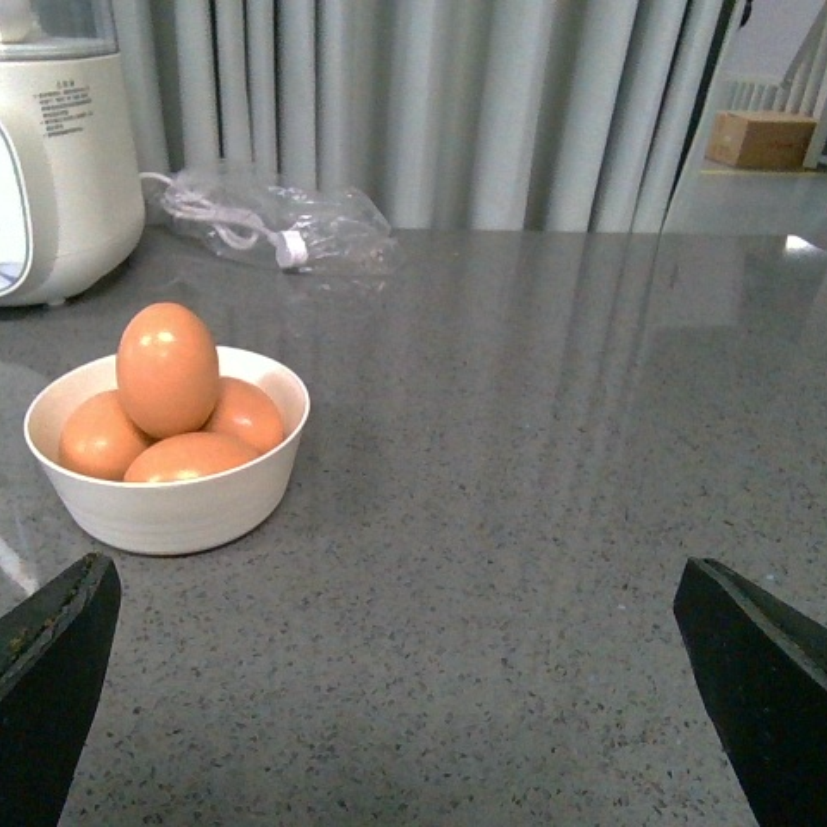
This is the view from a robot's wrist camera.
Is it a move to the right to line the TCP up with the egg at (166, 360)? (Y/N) N
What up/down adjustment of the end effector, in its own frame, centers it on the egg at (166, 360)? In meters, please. 0.045 meters down
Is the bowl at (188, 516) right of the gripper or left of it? Left
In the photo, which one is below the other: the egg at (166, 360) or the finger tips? The finger tips
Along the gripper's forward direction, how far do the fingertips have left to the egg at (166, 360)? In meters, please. ~0.172 meters
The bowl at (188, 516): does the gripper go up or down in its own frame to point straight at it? Down
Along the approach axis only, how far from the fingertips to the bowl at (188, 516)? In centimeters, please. ~13.1 centimeters
